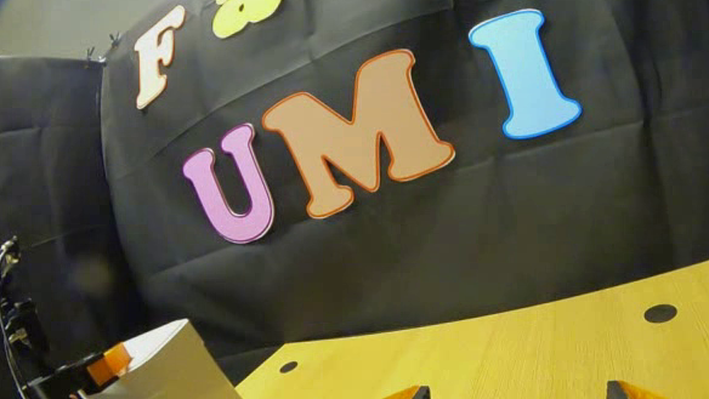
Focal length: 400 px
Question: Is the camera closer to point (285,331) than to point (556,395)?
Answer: No.

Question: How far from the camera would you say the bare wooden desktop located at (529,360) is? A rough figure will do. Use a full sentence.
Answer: The range from the camera to the bare wooden desktop located at (529,360) is 21 in.

